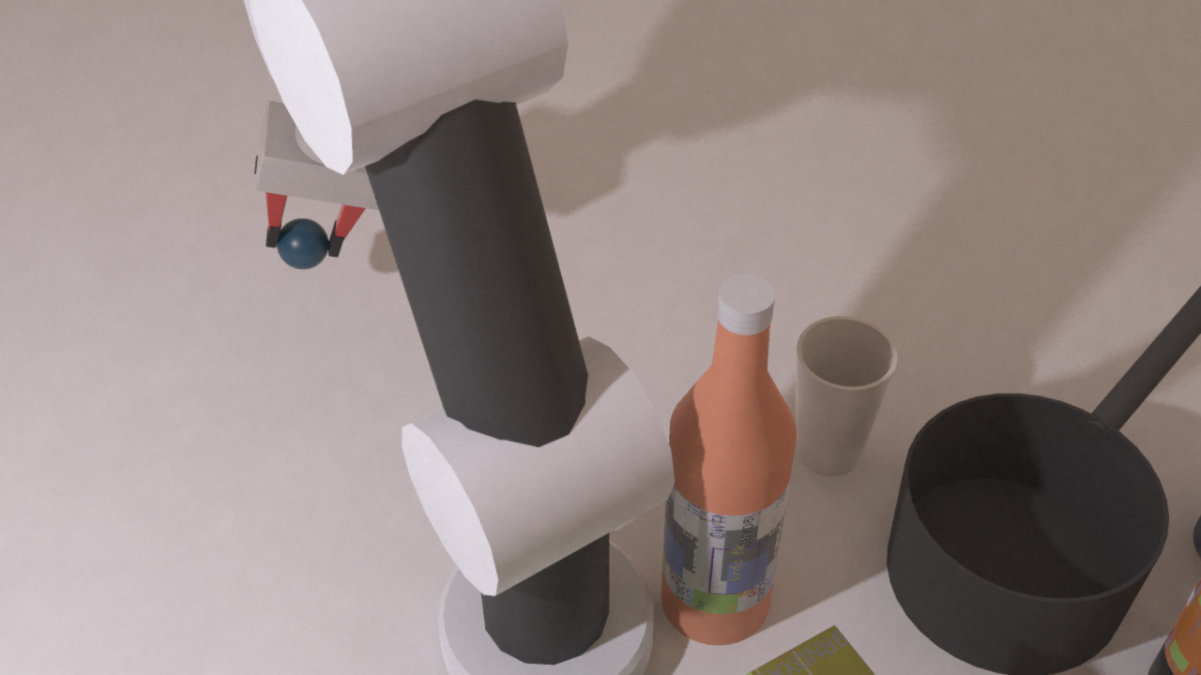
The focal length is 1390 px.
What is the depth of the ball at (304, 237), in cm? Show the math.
Real size: about 3.9 cm
Edge pixels: (296, 268), (309, 219)
Size in pixels = sqrt((309 - 296)^2 + (268 - 219)^2) = 51 px
Distance = focal length * real size / size in pixels = 1390 * 3.9 / 51 = 106.3 cm
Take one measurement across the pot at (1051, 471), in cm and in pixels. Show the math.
Real size: about 16.5 cm
Edge pixels: (910, 449), (1163, 490)
Size in pixels = sqrt((1163 - 910)^2 + (490 - 449)^2) = 256 px
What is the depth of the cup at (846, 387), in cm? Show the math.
Real size: about 12.0 cm
Edge pixels: (846, 473), (847, 316)
Size in pixels = sqrt((847 - 846)^2 + (473 - 316)^2) = 157 px
Distance = focal length * real size / size in pixels = 1390 * 12.0 / 157 = 106.2 cm
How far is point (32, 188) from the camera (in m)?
1.264
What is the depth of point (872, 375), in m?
1.011
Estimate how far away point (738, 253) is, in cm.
120.2
